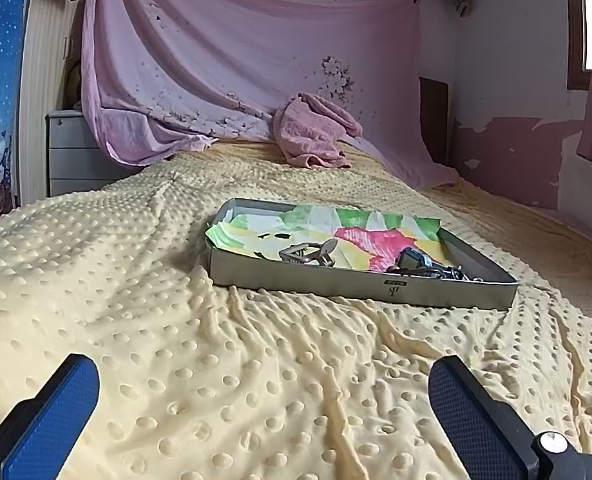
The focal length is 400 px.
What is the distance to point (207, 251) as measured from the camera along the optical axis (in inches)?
15.64

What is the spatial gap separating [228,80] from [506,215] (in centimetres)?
125.6

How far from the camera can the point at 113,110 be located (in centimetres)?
135.8

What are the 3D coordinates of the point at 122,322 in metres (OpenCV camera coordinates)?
(-0.119, 0.057, 0.251)

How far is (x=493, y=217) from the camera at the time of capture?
1216mm

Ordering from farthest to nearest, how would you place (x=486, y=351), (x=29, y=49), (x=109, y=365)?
(x=29, y=49), (x=486, y=351), (x=109, y=365)

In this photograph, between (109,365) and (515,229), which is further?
(515,229)

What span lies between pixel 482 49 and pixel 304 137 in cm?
111.1

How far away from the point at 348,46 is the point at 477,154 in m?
0.836

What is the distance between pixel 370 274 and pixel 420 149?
1.702m

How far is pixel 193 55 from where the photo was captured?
1590 millimetres

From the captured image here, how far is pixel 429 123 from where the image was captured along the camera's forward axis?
1.954 metres

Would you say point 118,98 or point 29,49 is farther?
point 118,98

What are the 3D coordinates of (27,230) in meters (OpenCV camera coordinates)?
(-0.270, -0.010, 0.335)

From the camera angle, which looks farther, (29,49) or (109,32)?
(109,32)

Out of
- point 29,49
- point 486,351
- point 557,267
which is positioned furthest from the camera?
point 29,49

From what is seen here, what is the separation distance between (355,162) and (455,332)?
116.0 cm

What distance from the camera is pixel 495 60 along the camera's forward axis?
1.585 meters

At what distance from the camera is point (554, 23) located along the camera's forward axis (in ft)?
3.773

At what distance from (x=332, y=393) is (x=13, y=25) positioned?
1297 mm

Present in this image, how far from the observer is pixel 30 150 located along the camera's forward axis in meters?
1.221

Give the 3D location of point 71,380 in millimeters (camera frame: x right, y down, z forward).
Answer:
(-57, 36, 86)

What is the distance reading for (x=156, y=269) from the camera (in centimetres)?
36.3
